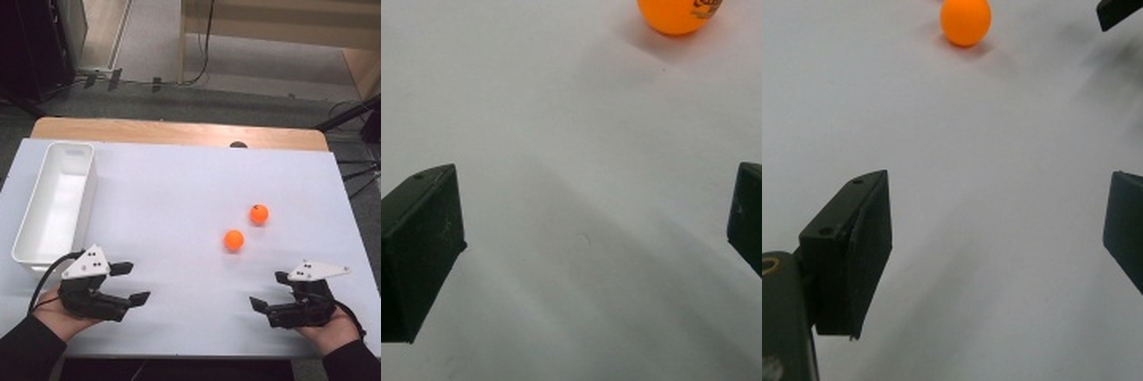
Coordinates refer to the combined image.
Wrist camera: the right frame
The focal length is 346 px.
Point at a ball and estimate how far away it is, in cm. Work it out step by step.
Pixel: (965, 19)
Edges: (940, 24), (991, 24)
Apparent size = 991 - 940 = 51 px
Real size ~ 3.9 cm
Depth = focal length * real size / apparent size = 346 * 3.9 / 51 = 26.5 cm
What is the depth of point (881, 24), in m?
0.278
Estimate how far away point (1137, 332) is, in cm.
16.1
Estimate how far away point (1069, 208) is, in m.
0.199
